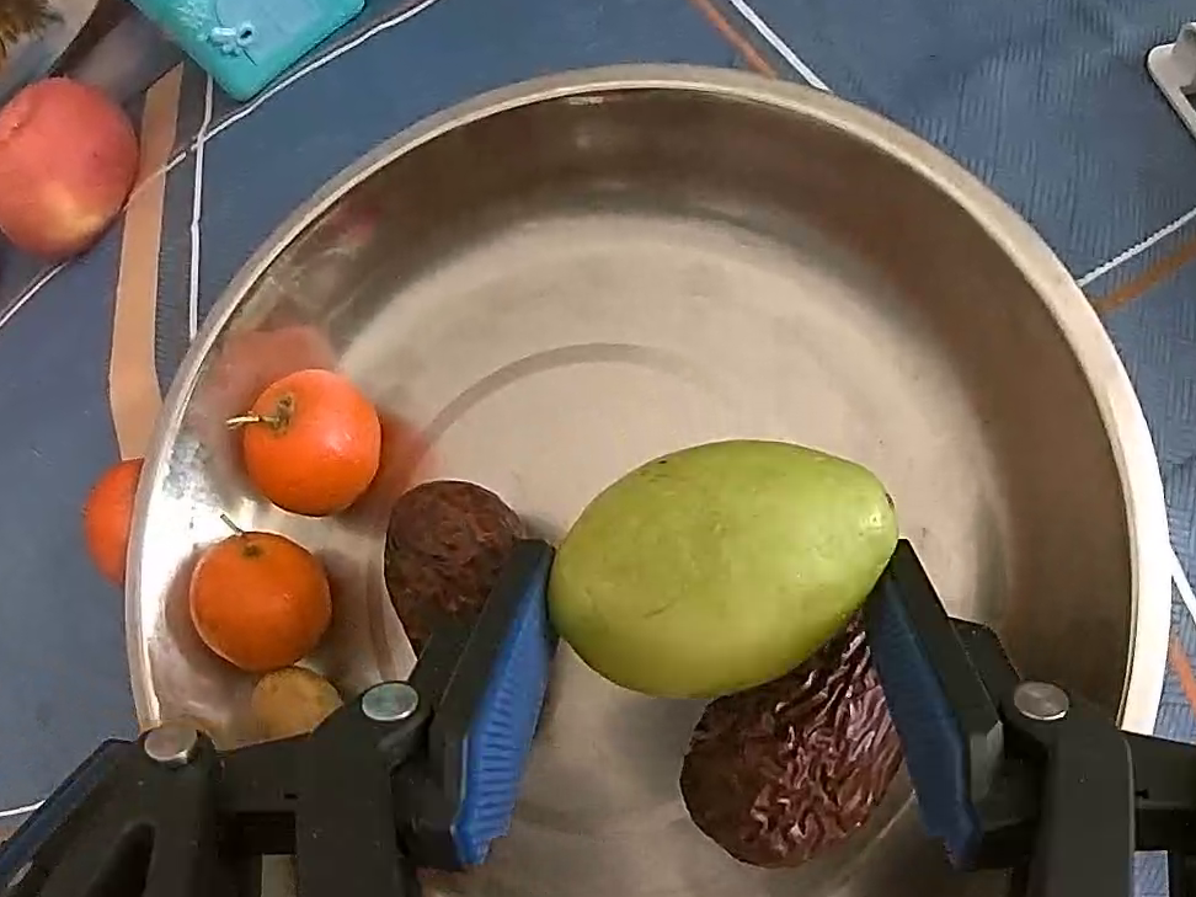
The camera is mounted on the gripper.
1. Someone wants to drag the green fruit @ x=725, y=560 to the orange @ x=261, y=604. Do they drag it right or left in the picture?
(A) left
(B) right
A
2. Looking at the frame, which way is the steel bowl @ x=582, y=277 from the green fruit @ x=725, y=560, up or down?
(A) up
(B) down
A
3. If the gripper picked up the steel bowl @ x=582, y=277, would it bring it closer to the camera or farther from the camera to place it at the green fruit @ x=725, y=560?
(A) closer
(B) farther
A
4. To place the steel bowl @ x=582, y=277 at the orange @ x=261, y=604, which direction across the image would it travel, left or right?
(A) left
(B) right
A
